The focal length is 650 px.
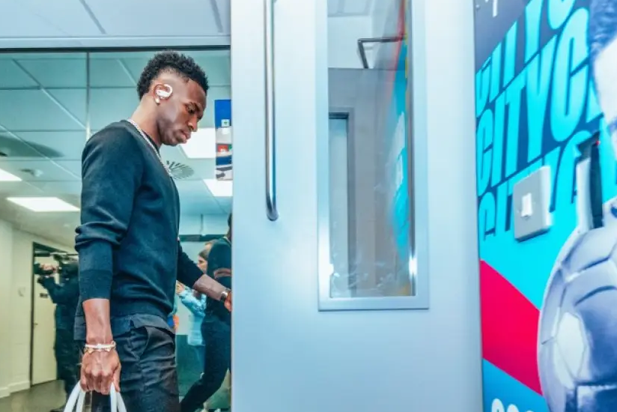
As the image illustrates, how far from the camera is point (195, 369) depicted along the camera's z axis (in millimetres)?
3802

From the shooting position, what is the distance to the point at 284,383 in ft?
4.06

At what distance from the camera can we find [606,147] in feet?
2.63

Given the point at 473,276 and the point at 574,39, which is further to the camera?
the point at 473,276

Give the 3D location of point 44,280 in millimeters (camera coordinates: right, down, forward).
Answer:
(-1690, 478, 4170)

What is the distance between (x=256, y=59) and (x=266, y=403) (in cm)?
68

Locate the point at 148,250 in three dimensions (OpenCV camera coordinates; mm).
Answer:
(-394, 110, 1602)

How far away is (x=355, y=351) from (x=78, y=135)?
402cm

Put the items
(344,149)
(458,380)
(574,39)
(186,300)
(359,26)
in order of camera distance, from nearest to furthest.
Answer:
(574,39)
(458,380)
(344,149)
(359,26)
(186,300)

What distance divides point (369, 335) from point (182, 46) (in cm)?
296

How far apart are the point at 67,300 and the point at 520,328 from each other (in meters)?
3.58

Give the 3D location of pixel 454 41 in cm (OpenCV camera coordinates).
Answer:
(30, -34, 133)

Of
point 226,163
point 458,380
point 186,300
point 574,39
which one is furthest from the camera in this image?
point 186,300

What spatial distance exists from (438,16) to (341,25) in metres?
0.47

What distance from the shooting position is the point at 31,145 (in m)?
4.74

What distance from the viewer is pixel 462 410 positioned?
1.23m

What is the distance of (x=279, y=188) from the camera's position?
1276mm

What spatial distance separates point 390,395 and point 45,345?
131 inches

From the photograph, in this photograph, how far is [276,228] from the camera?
127cm

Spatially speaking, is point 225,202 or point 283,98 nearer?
point 283,98

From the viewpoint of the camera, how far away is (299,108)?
1299 mm

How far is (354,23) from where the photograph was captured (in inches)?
77.4
